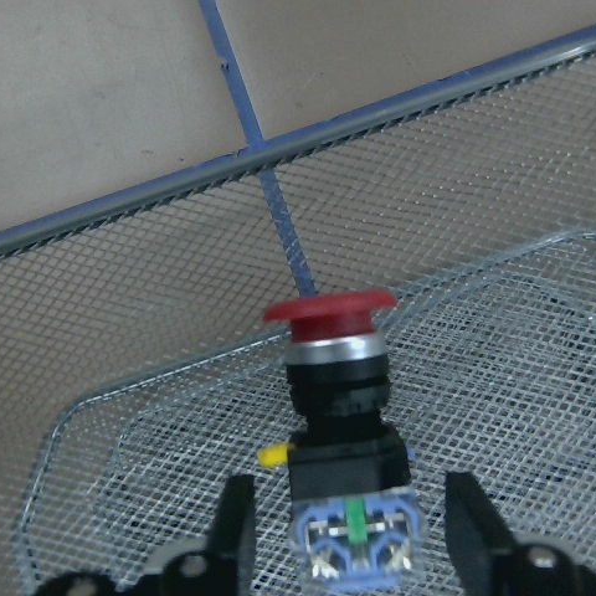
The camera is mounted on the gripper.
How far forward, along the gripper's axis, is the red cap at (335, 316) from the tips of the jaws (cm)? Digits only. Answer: 5.3
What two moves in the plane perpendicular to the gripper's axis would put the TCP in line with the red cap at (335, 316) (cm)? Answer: left: 0.2 / up: 4.6
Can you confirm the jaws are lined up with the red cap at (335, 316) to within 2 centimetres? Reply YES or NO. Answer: NO
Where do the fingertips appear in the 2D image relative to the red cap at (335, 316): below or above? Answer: below
